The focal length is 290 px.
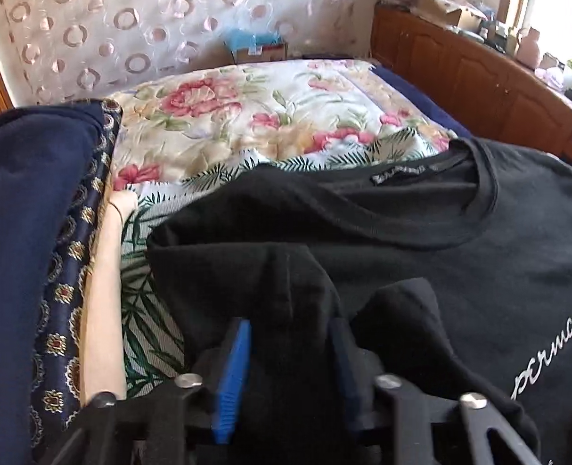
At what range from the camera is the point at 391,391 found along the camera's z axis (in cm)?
6.5

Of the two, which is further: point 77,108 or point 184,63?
point 184,63

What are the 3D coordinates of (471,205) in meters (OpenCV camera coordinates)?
(0.118, -0.020, 0.159)

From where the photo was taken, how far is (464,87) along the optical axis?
106.9 cm

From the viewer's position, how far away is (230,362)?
0.081m

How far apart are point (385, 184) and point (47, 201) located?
16.9 cm

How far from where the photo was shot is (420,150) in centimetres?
48.2

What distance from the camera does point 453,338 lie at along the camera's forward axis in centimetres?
11.0

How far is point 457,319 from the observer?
116mm

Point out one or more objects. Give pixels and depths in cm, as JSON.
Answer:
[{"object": "wooden cabinet", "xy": [508, 81], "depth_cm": 83.3}, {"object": "floral quilt", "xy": [248, 118], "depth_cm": 71.7}]

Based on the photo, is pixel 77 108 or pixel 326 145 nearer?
pixel 77 108

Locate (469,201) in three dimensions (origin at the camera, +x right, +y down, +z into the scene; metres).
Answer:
(0.119, -0.023, 0.163)

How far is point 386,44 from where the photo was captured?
1.446 m

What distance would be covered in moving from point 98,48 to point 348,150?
1.542m

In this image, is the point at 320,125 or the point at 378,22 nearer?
the point at 320,125

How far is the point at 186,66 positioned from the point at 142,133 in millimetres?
990

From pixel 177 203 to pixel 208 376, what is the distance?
0.388 feet

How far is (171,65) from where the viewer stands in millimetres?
1380
